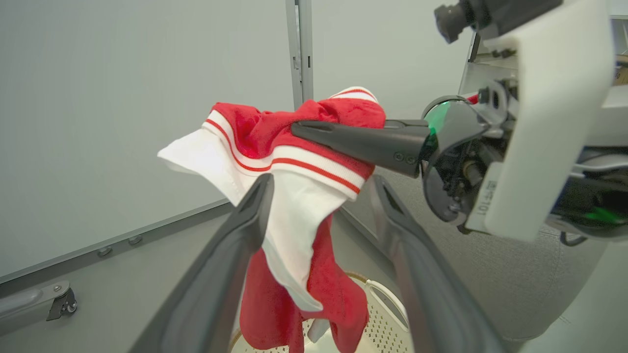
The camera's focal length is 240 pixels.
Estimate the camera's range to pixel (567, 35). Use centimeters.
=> 7.9 cm.
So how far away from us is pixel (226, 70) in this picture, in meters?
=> 0.680 m.
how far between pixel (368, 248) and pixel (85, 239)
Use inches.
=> 33.9 in.
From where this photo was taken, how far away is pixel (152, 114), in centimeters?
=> 63.3 cm.
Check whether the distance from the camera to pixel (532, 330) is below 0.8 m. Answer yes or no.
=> Yes.
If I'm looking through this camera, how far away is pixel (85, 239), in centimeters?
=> 67.6 cm.
